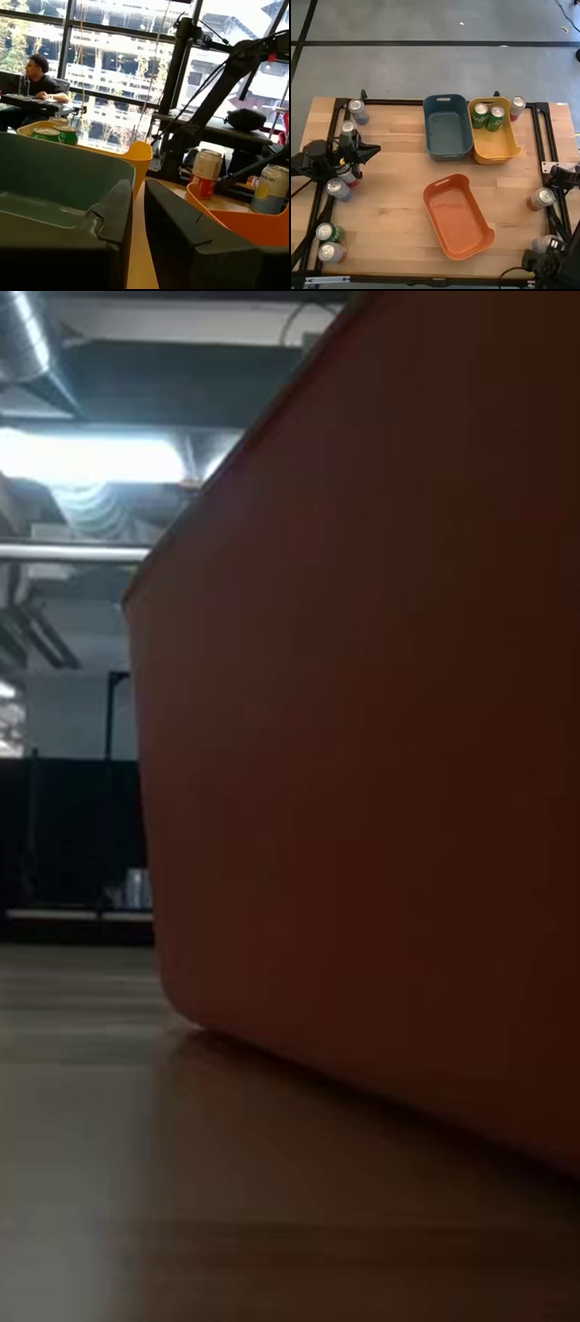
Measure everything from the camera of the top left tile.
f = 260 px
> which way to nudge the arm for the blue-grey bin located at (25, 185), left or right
Left.
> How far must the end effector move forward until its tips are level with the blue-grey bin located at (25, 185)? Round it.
13 inches.
